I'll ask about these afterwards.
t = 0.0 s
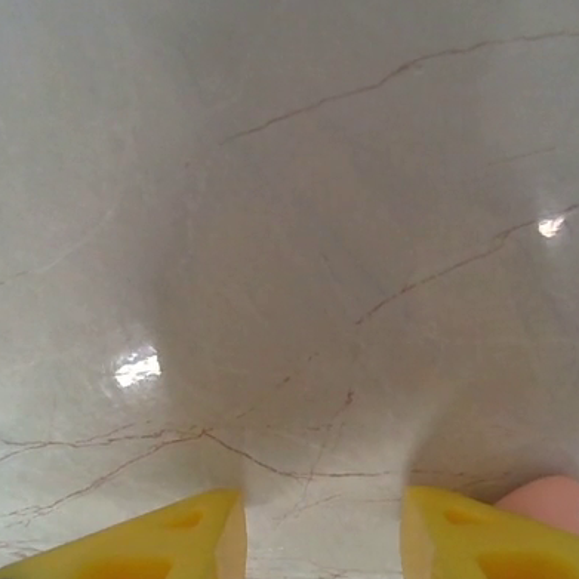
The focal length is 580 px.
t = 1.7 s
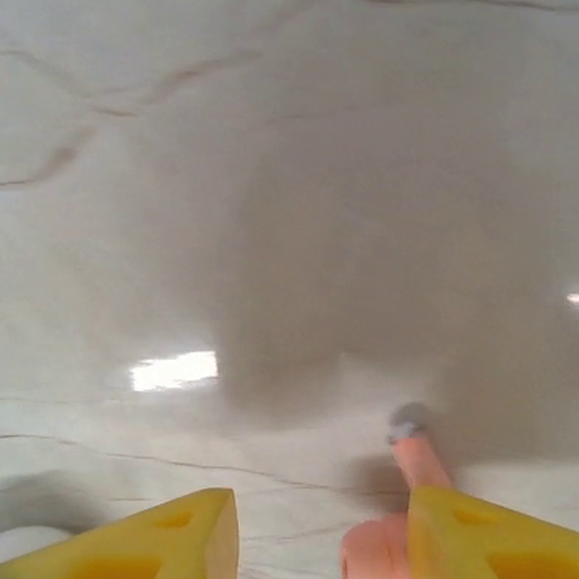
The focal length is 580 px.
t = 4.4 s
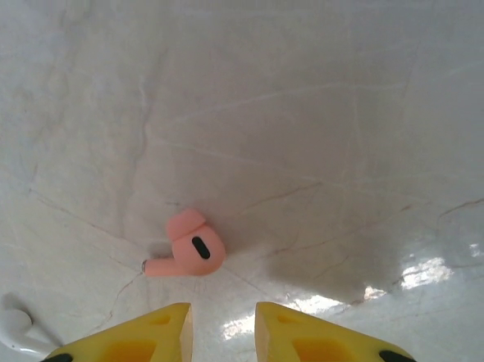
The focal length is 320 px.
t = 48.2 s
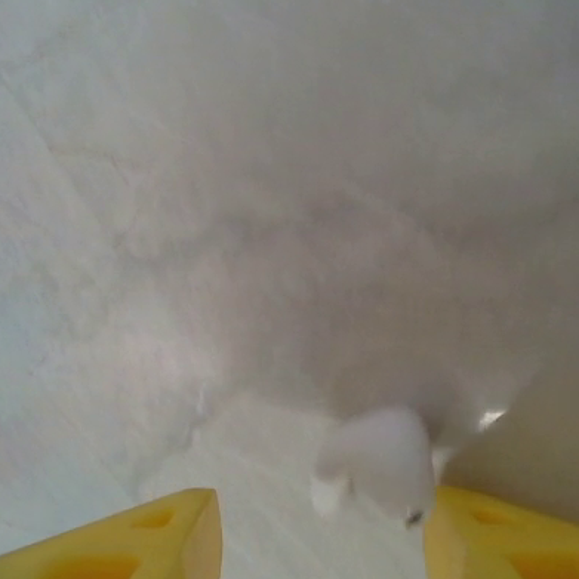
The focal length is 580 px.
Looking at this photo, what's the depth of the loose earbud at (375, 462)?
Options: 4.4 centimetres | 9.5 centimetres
9.5 centimetres
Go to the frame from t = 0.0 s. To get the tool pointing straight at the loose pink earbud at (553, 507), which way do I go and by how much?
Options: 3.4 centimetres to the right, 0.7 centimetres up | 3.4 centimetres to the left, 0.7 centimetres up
3.4 centimetres to the right, 0.7 centimetres up
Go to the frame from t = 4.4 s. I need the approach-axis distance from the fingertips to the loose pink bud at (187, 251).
1.4 centimetres
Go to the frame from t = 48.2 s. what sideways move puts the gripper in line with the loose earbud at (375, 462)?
0.9 centimetres to the right
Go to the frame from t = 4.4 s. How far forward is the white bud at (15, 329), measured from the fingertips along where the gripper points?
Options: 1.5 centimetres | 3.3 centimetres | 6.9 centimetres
3.3 centimetres
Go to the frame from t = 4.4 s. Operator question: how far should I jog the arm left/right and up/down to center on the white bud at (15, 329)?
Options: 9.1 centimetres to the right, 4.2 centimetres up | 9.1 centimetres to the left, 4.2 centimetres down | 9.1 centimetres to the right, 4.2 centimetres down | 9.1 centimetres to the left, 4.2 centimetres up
9.1 centimetres to the left, 4.2 centimetres down
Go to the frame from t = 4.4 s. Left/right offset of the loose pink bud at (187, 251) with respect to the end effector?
1.1 centimetres to the left
